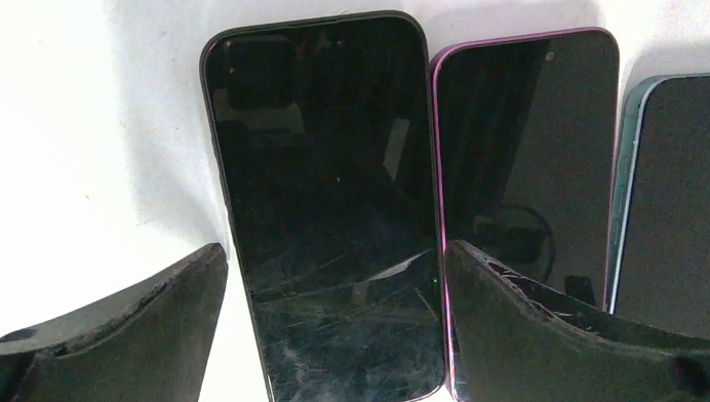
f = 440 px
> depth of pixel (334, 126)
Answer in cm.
14.3
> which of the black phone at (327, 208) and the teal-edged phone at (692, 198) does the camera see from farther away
teal-edged phone
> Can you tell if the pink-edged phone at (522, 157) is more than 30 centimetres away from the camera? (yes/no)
no
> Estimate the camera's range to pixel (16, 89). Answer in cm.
12.4
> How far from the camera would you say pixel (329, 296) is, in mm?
158
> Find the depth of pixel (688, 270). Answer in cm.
19.6
